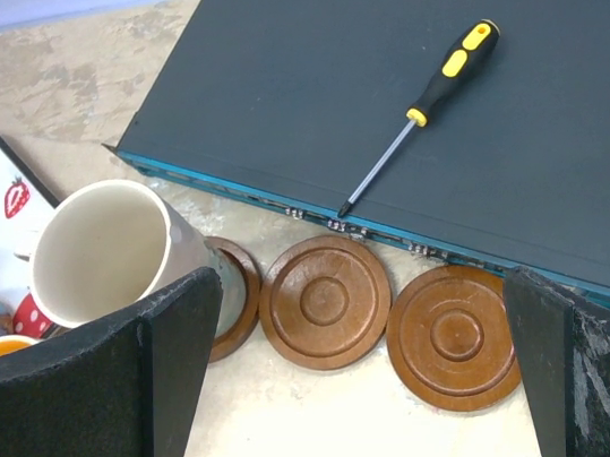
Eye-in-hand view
fingertips to the coaster at 326,295, forward component along the gripper's pointing direction only? Don't use digits.
Twelve centimetres
Measured only along the gripper's pointing direction, how far away from the fingertips is the yellow-and-black screwdriver at 469,53? Don't use digits.
Twenty-seven centimetres
hmm, the yellow-and-black screwdriver at 469,53... left of my hand or right?
Right
If I wanted my jaws lined up with the coaster at 326,295, how far would I slide sideways? Don't use digits.
Three centimetres left
